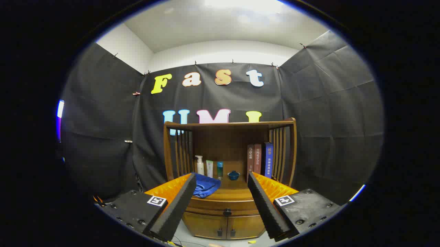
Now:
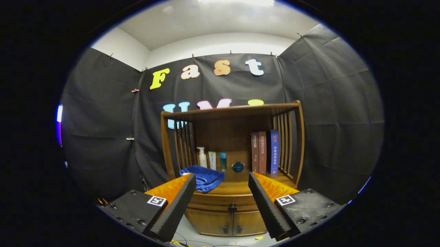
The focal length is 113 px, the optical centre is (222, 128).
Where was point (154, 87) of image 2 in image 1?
[155, 92]
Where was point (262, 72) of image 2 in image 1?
[261, 83]
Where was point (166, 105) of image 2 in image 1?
[166, 111]
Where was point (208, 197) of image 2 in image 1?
[205, 201]
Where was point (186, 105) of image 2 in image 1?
[185, 113]
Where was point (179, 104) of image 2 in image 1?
[179, 111]
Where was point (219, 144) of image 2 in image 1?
[216, 153]
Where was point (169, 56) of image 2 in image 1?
[172, 61]
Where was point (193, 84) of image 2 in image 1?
[194, 92]
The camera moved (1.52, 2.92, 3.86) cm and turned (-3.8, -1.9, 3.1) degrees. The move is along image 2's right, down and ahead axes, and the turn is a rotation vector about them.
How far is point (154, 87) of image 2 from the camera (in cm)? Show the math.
Same point in image 1: (155, 92)
Lens distortion: too large to triangulate
Estimated depth ≈ 117.0 cm
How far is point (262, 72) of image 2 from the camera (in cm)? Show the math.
Same point in image 1: (261, 83)
Lens distortion: too large to triangulate
Estimated depth ≈ 116.1 cm
